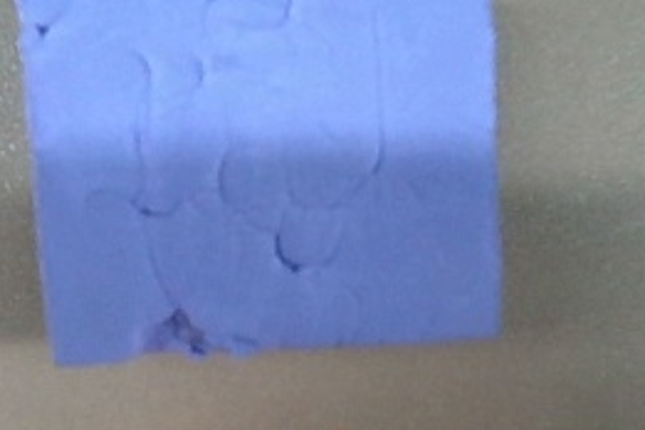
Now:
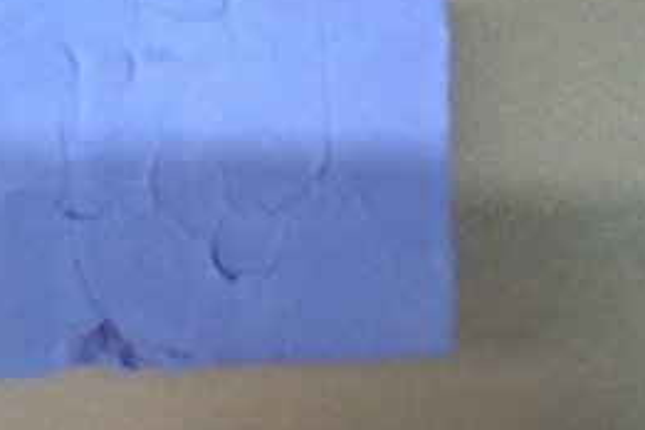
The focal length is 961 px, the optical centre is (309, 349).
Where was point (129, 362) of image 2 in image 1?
[198, 348]
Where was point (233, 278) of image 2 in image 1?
[296, 268]
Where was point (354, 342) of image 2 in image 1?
[409, 327]
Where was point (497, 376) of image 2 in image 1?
[535, 361]
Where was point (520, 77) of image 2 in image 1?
[554, 73]
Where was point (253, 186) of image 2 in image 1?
[313, 182]
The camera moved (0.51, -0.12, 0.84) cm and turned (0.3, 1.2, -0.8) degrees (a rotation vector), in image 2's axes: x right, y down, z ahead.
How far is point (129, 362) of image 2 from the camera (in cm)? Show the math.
Same point in image 1: (198, 348)
Lens distortion: small
With the camera's turn undone = (198, 348) rotated by (-0.3, -1.2, 0.8) degrees = (178, 351)
Parallax in x = 178 - 129 = 49 px
Pixels from centre = 178 - 309 = -131 px
Depth = (focal length × move right - pixels from centre × move ahead) / parallax = (961 × 0.51 - (-131) × 0.84) / 49 = (490.11 - (-110.04)) / 49 = 600.15 / 49 = 12.2 cm
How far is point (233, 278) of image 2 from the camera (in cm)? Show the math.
Same point in image 1: (296, 268)
Lens distortion: small
With the camera's turn undone = (296, 268) rotated by (-0.3, -1.2, 0.8) degrees = (277, 273)
Parallax in x = 277 - 233 = 44 px
Pixels from centre = 277 - 309 = -32 px
Depth = (focal length × move right - pixels from centre × move ahead) / parallax = (961 × 0.51 - (-32) × 0.84) / 44 = (490.11 - (-26.88)) / 44 = 516.99 / 44 = 11.7 cm
